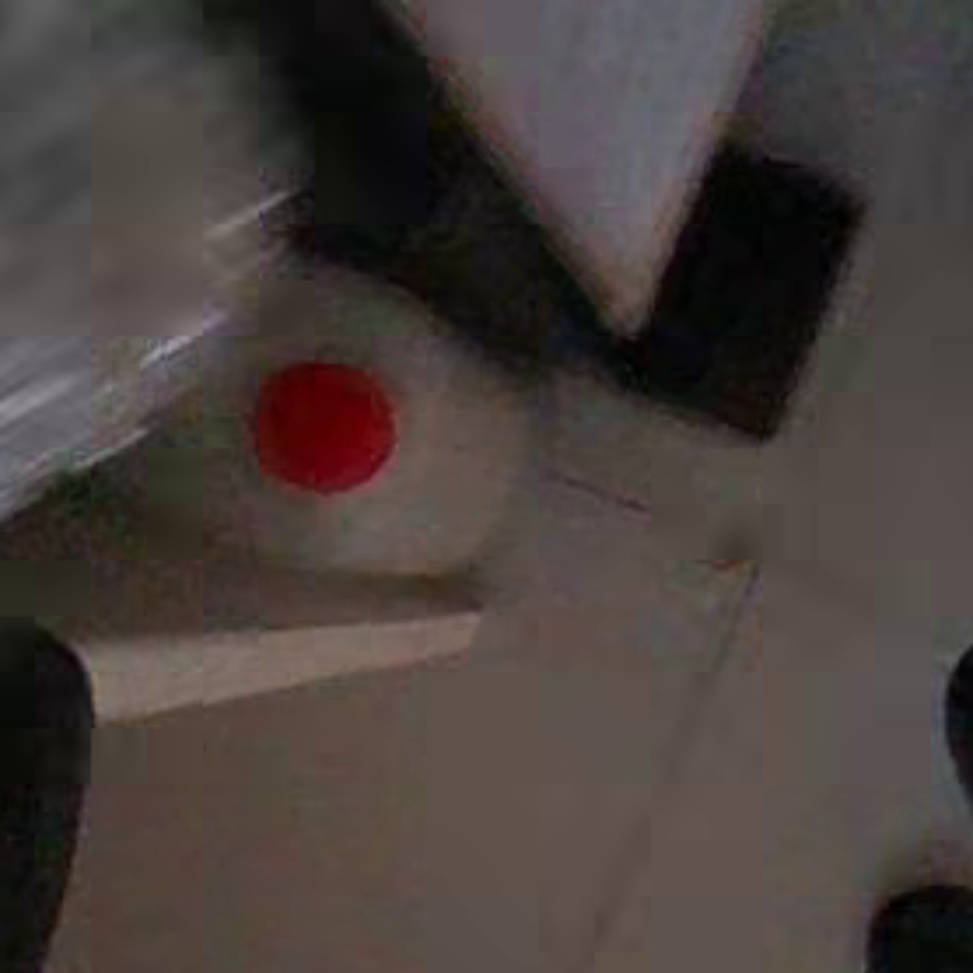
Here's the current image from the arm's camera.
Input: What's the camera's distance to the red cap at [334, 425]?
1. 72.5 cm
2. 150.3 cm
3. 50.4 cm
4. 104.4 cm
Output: 3. 50.4 cm
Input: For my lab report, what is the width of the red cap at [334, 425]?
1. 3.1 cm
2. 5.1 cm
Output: 2. 5.1 cm
